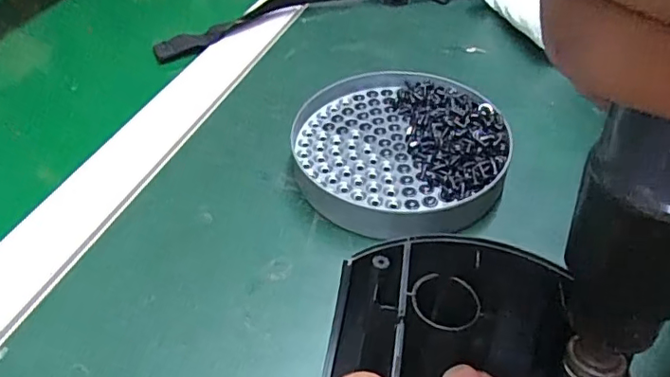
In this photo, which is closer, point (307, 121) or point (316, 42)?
point (307, 121)

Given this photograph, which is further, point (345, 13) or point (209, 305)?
point (345, 13)

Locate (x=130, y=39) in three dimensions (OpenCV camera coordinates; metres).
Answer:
(-0.340, -0.248, 0.913)

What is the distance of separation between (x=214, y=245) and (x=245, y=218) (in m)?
0.02

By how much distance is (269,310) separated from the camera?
0.24 m

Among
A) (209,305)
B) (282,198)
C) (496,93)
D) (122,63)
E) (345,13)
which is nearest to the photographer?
(209,305)

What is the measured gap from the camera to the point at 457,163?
0.897 feet

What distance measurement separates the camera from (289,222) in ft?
0.91

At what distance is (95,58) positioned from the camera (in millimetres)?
923

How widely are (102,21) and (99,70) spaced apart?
95 mm

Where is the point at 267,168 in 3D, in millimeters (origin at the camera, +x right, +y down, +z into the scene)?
(-37, -11, 306)

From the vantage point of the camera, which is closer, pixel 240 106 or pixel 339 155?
pixel 339 155

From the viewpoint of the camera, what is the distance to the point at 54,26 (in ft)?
2.81

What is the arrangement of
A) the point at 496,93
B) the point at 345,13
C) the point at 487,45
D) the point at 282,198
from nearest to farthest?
the point at 282,198, the point at 496,93, the point at 487,45, the point at 345,13

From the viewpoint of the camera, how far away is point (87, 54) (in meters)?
0.91

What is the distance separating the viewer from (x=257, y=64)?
1.256ft

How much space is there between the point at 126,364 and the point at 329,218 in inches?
4.34

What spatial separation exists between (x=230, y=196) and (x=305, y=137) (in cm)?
5.2

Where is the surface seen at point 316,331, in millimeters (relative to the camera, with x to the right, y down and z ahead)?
(-8, 59, 231)

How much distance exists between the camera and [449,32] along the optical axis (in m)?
0.40

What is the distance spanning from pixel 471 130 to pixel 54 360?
8.63 inches

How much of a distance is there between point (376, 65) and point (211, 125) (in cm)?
11.9

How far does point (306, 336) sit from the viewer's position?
230 millimetres
